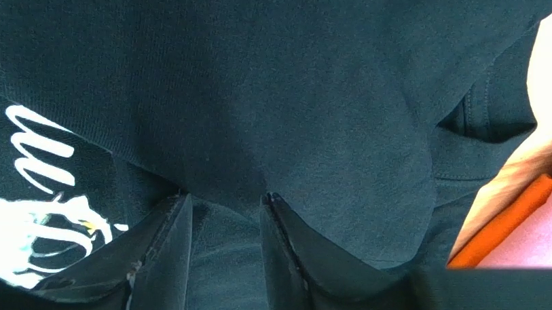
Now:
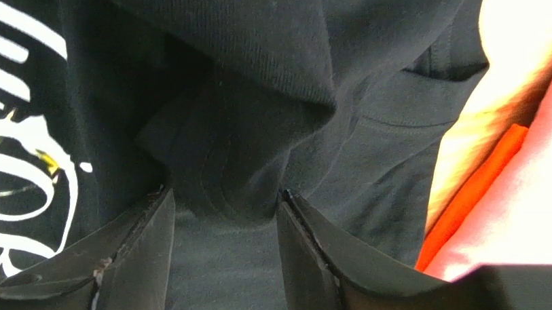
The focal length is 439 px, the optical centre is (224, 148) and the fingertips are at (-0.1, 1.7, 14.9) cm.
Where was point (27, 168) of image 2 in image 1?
[71, 234]
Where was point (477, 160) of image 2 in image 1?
[499, 206]
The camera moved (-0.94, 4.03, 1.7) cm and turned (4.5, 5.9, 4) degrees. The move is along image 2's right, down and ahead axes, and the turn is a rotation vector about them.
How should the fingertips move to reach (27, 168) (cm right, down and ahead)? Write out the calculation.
Match in image 1: (71, 234)
Lens distortion: small
With the camera's turn undone = (71, 234) rotated by (-4.5, -5.9, -4) degrees = (23, 288)
Disparity in y = 288 − 168 = 120 px
Pixels from centre = 288 − 148 = 140 px
Depth = (focal length × move down − pixels from centre × move ahead) / disparity = (439 × 4.03 − 140 × 1.7) / 120 = (1769.17 − 238) / 120 = 1531.17 / 120 = 12.8 cm
Right of the camera = (x − centre x) × depth / focal length = (27 − 224) × 12.8 / 439 = -5.7 cm
Down from the camera = (y − centre y) × depth / focal length = (168 − 148) × 12.8 / 439 = 0.6 cm
Offset = (right, down, depth) − fingertips = (-5.7, 0.6, 12.8) − (-0.1, 1.7, 14.9) = (-5.6, -1.1, -2.1) cm
Would closing now pinch that exact spot? no
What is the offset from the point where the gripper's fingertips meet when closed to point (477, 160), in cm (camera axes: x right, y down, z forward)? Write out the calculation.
Match in image 1: (499, 206)
Lens distortion: small
With the camera's turn undone = (499, 206) rotated by (-4.5, -5.9, -4) degrees = (447, 220)
Disparity in y = 220 − 160 = 60 px
Pixels from centre = 220 − 148 = 72 px
Depth = (focal length × move down − pixels from centre × move ahead) / disparity = (439 × 4.03 − 72 × 1.7) / 60 = (1769.17 − 122.4) / 60 = 1646.77 / 60 = 27.4 cm
Right of the camera ≈ 15.9 cm
Down from the camera ≈ 0.8 cm
Offset = (right, down, depth) − fingertips = (15.9, 0.8, 27.4) − (-0.1, 1.7, 14.9) = (16.0, -0.9, 12.5) cm
Would closing now pinch that exact spot? no
